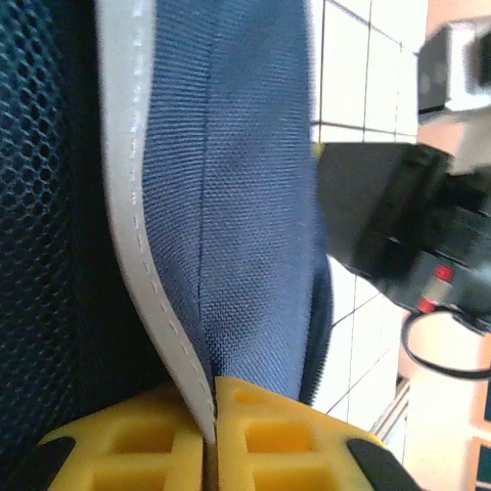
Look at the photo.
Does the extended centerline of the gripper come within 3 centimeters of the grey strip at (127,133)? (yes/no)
no
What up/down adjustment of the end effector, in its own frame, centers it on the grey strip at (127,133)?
Move 58 millimeters up.
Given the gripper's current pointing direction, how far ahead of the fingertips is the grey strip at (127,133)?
Close to 6 millimeters.
